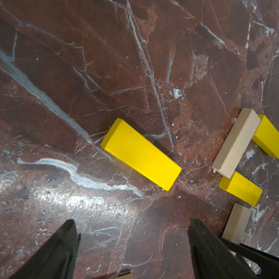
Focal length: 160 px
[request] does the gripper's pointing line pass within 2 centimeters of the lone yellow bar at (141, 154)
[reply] yes
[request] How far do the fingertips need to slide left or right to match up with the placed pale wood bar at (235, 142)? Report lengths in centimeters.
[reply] right by 13.6 centimeters
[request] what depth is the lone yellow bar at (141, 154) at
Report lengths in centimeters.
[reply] 15.3 centimeters
